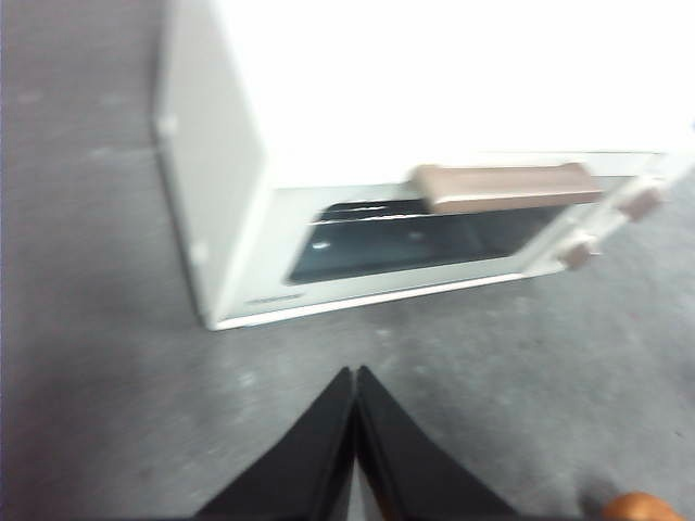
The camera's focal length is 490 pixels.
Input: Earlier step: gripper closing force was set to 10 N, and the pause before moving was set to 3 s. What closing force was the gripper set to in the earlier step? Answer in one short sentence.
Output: The gripper closing force was set to 10 N.
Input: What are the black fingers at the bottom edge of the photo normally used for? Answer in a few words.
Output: Grasping and holding objects
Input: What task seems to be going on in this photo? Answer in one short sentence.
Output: The gripper seems to be working with a white, box-like appliance, perhaps to open it or put something in it.
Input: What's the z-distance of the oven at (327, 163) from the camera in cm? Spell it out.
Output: twenty-three centimetres
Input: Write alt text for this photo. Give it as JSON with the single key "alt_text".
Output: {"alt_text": "A white box-shaped object with a dark panel and brown fittings on a grey surface, with black gripper fingers in front and a rounded orange object at the lower right."}
